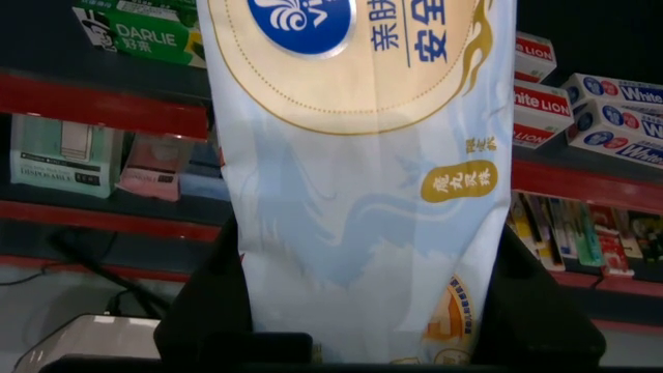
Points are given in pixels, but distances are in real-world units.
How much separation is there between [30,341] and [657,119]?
1480 mm

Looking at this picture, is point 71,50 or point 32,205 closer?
point 71,50

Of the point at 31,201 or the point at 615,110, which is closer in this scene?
the point at 615,110

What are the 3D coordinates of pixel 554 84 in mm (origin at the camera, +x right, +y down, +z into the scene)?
(265, -122, 390)

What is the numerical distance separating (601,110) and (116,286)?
4.133ft

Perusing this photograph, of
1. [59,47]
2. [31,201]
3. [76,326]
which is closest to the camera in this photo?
[59,47]

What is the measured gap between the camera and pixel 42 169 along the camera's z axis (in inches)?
25.91

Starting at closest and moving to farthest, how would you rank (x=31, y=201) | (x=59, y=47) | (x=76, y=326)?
(x=59, y=47), (x=31, y=201), (x=76, y=326)

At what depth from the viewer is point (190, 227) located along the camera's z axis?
714 mm

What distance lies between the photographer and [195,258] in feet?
3.526

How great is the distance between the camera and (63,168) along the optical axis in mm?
661

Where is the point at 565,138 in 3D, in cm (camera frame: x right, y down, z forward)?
(27.7, -6.0, 39.0)

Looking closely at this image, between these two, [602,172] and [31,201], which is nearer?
[602,172]

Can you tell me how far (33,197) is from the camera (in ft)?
2.187

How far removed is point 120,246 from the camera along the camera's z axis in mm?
1060

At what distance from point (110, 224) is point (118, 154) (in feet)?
0.471

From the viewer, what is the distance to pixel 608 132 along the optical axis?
35.9cm

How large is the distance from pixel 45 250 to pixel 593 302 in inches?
70.72

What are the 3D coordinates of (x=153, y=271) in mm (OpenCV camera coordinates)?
(-536, 257, 1068)

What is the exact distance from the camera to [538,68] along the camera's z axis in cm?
36.6

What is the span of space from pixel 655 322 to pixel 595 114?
1333 mm

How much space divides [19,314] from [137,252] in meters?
0.371

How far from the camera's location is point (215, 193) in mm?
721
